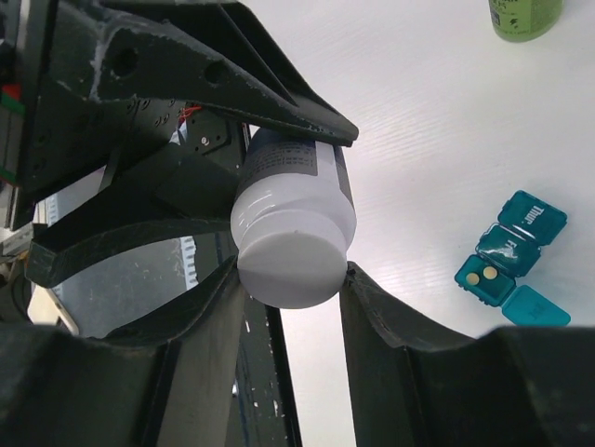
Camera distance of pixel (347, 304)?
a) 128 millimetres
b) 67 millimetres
a)
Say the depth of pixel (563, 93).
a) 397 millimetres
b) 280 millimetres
b)
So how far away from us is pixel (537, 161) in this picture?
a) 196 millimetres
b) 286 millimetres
b)
